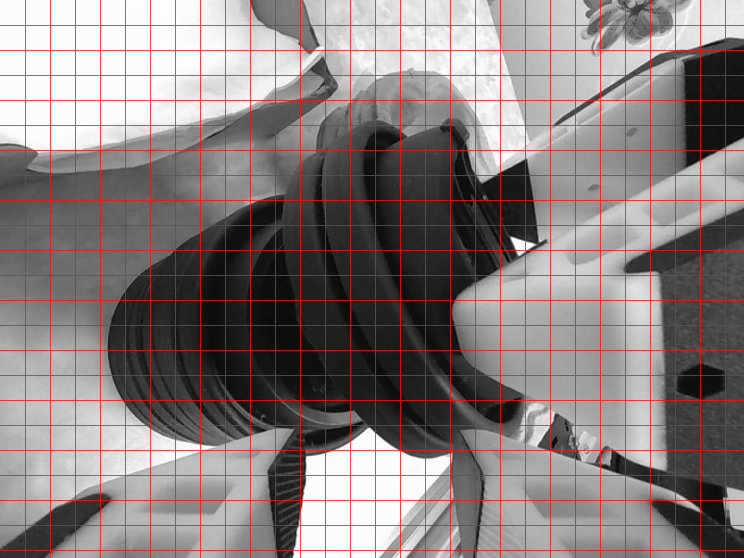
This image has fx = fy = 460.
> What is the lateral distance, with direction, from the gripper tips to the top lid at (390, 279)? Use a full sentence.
The sideways correction needed to align the end effector with the top lid at (390, 279) is 2 millimeters right.
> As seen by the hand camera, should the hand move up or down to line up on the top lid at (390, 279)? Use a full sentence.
To point straight at the top lid at (390, 279), the robot's hand shifts in its camera picture up.
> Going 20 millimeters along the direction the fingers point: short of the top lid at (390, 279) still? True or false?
false
